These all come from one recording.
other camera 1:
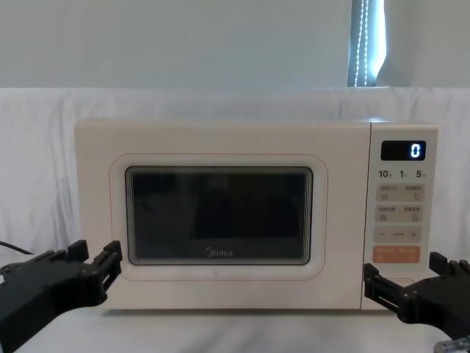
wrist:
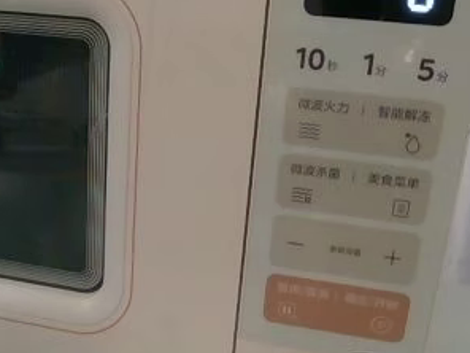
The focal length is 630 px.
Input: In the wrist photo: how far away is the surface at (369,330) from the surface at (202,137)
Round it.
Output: Estimated: 11 cm.
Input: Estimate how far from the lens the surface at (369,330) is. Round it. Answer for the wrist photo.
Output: I'd say 27 cm.
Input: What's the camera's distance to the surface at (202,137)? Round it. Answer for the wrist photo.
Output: 26 cm, roughly.
